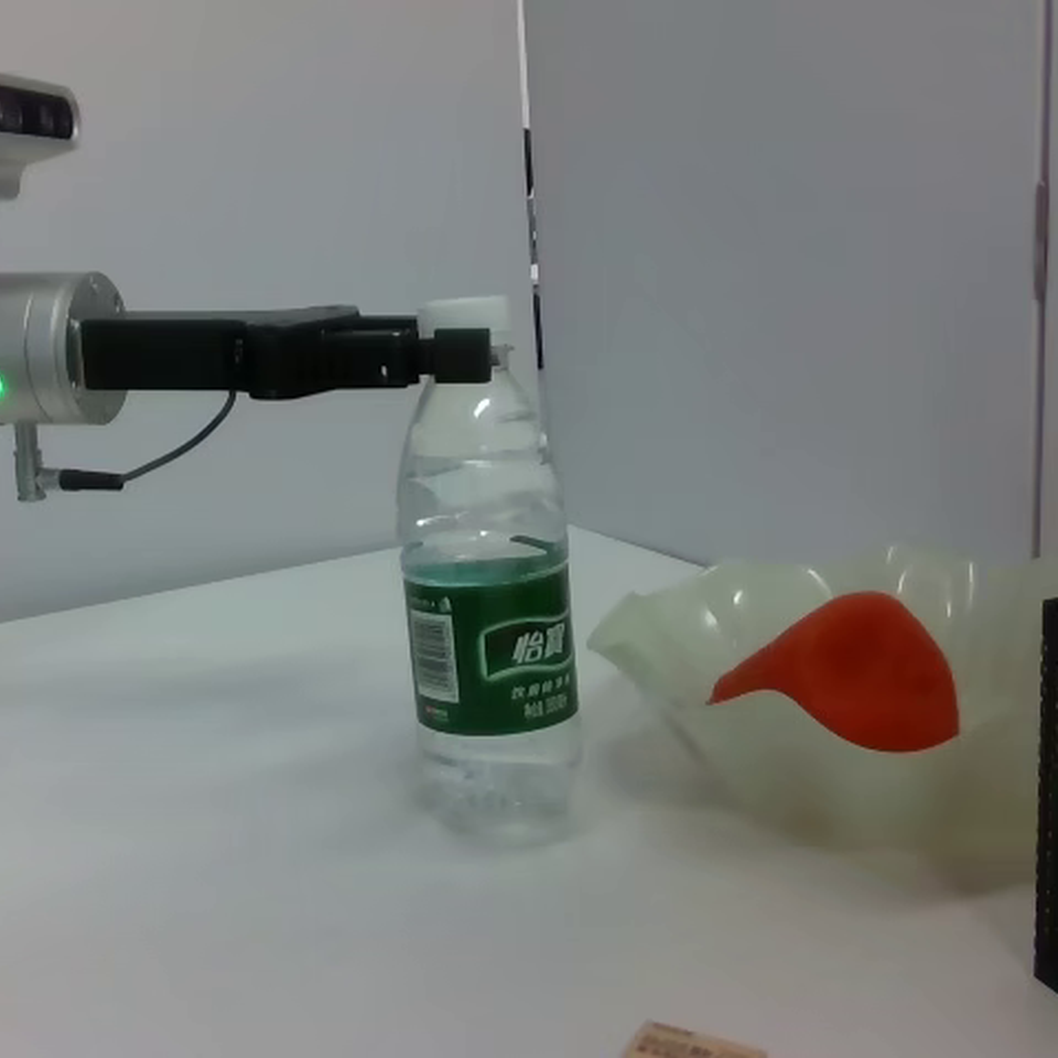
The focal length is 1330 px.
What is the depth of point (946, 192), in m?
0.605
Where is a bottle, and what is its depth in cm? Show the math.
Position in the image: (481, 527)
Endpoints: (463, 301), (508, 841)
Span in pixels = sqrt((508 - 463)^2 + (841 - 301)^2) = 542 px
True span ≈ 19.4 cm
Depth = focal length * true span / span in pixels = 1330 * 19.4 / 542 = 47.6 cm
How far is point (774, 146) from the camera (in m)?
0.700
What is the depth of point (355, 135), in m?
0.872
